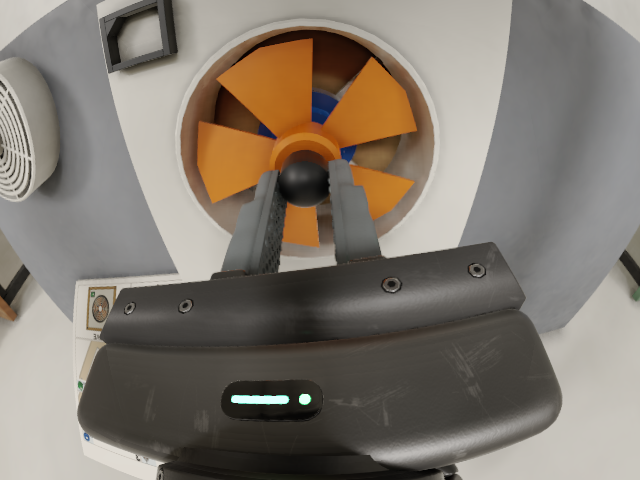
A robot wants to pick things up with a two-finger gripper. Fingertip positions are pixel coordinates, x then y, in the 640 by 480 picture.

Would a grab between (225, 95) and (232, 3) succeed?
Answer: No

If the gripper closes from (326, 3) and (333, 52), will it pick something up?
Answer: Yes

